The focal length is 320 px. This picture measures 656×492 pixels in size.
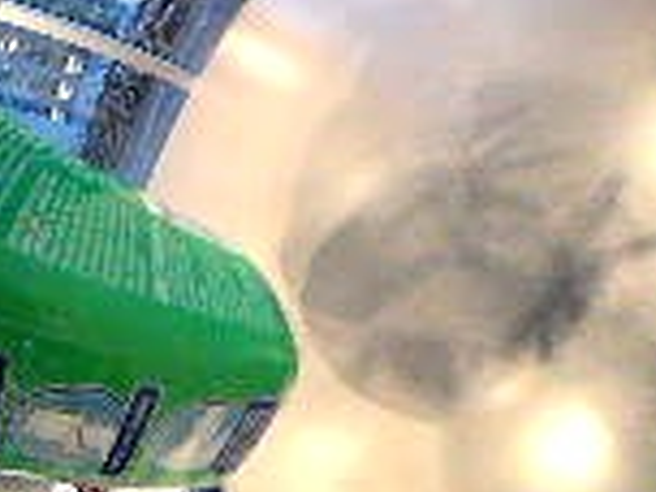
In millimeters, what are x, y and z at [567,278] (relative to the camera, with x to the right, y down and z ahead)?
(91, 12, 104)

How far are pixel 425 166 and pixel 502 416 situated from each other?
0.407ft

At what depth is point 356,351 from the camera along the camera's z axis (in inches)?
6.67

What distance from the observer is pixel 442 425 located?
126 mm

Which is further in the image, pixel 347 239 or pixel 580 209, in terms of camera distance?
pixel 347 239

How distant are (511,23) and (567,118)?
7.1cm

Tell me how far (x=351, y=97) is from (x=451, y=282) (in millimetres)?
147

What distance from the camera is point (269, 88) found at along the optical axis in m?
0.305

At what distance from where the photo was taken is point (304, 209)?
0.226m

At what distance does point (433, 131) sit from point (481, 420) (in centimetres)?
14.2

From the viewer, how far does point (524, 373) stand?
0.108 m

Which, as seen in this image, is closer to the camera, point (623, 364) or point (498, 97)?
point (623, 364)

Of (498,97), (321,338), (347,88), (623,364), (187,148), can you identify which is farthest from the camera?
(187,148)

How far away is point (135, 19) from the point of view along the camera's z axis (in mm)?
3017

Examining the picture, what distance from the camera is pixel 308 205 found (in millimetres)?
222

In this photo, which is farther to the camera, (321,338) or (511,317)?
(321,338)

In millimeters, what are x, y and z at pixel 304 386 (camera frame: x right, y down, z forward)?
(-16, 87, 192)

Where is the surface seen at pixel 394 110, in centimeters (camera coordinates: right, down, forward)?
(3.9, -8.2, 18.4)

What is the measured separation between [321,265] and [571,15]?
0.660 ft

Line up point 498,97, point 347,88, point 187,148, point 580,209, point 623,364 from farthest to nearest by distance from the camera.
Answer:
1. point 187,148
2. point 347,88
3. point 498,97
4. point 580,209
5. point 623,364

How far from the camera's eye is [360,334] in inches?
6.67

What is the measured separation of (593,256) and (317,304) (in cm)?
14.9

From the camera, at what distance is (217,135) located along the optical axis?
374mm
